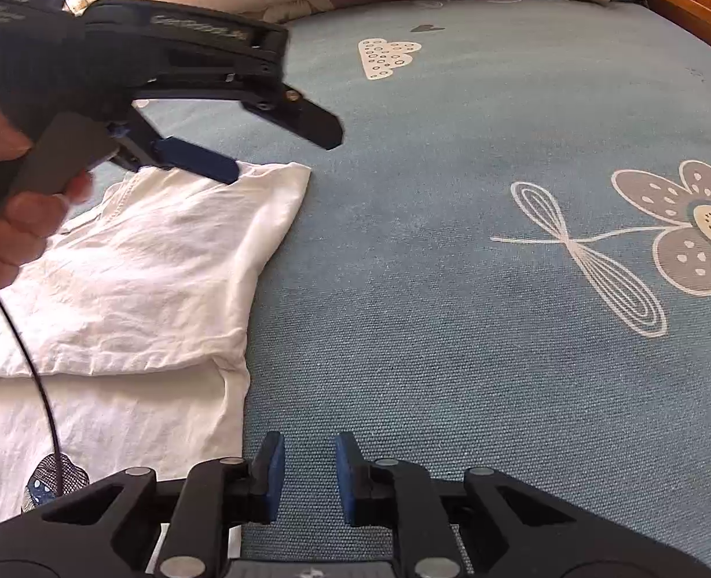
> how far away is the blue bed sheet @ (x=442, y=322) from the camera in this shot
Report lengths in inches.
I'd estimate 7.9 inches.
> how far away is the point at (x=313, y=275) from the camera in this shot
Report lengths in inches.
I'd estimate 9.3 inches.
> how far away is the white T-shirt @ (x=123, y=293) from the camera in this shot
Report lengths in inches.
I'd estimate 9.7 inches.
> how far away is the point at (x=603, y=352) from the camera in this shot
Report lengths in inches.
I'd estimate 6.9 inches.
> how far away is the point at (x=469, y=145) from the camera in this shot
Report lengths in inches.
I'd estimate 11.4 inches.
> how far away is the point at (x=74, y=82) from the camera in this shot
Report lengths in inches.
I'd estimate 4.5 inches.
